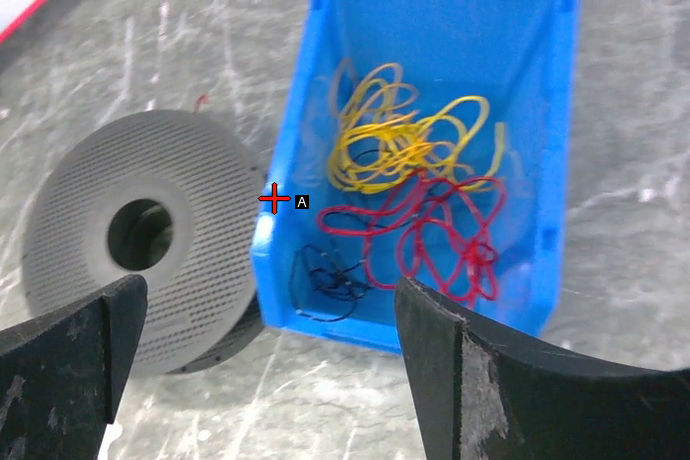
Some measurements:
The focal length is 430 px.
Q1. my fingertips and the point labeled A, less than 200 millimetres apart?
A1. Yes

